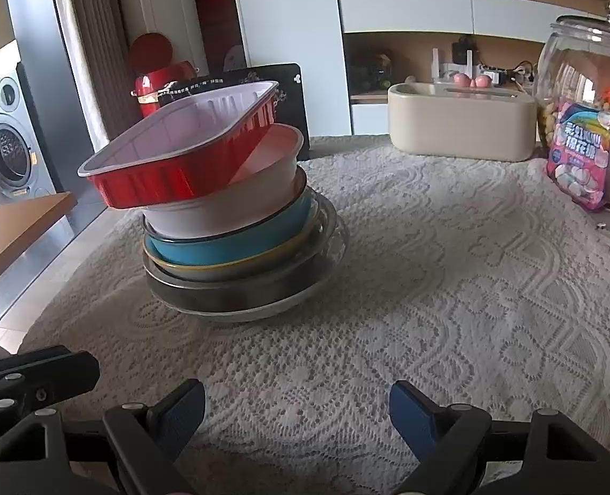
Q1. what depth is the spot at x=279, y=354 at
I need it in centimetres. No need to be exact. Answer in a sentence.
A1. The camera sees the spot at x=279, y=354 at a depth of 30 centimetres.

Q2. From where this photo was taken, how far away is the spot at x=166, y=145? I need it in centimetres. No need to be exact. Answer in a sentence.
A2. The camera sees the spot at x=166, y=145 at a depth of 33 centimetres.

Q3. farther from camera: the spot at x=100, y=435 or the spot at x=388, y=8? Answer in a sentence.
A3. Checking the spot at x=100, y=435 against the spot at x=388, y=8, the farther from the camera turns out to be the spot at x=388, y=8.

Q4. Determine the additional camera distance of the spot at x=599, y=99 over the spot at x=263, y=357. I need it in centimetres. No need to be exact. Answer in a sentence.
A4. Relative to the spot at x=263, y=357, the spot at x=599, y=99 is further back by 16 centimetres.

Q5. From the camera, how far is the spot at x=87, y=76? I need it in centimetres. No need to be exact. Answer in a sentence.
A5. The spot at x=87, y=76 sits 134 centimetres from the camera.

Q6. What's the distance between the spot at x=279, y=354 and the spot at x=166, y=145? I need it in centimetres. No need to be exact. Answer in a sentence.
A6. Between the spot at x=279, y=354 and the spot at x=166, y=145, the distance is 21 centimetres.

